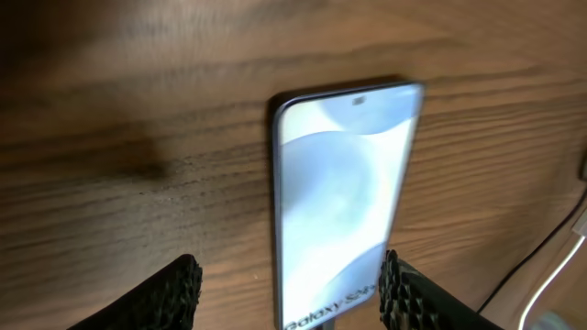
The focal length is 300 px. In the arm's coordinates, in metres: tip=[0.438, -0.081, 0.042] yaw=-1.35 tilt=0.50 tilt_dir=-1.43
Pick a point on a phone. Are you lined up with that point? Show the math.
Phone: pixel (343, 128)
Where the gripper would land: (243, 199)
Error right in the picture ≈ 0.043 m
Error up in the picture ≈ 0.029 m
Picture right, in the arm's axes = (cos(yaw), sin(yaw)) = (cos(-1.35), sin(-1.35)) = (0.219, -0.976)
Picture up, in the arm's axes = (-sin(yaw), cos(yaw)) = (0.976, 0.219)
Move = error right * picture right + error up * picture up = 0.043 * (0.219, -0.976) + 0.029 * (0.976, 0.219) = (0.038, -0.036) m
New position = tip + move = (0.438, -0.081) + (0.038, -0.036) = (0.476, -0.117) m
Length of the move = sqrt(0.038^2 + (-0.036)^2) = 0.052 m
Lined up (within 0.02 m)? 0.052 >= 0.02, so no
